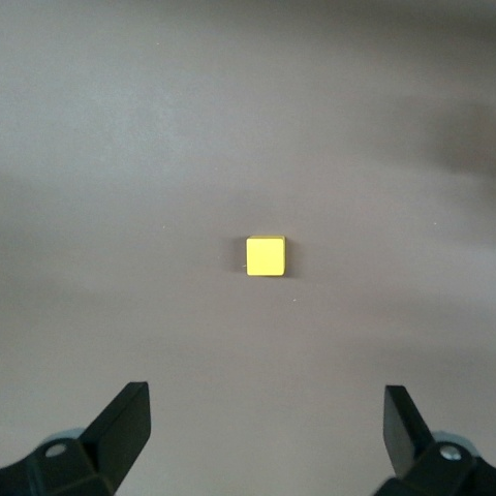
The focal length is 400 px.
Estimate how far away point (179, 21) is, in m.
0.55
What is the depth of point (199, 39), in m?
0.55
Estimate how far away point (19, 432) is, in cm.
63.1
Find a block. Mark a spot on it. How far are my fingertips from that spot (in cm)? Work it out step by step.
Where the fingertips would meet: at (270, 395), depth ≈ 16.4 cm
Block: at (267, 256), depth ≈ 53.6 cm
Ahead = object depth - fingertip depth = 53.6 - 16.4 = 37.2 cm
Right of the fingertips ≈ -2.9 cm
Down from the fingertips ≈ -5.0 cm
Distance = √(ahead² + right² + down²) = √(37.2² + (-2.9)² + (-5.0)²) = 37.6 cm
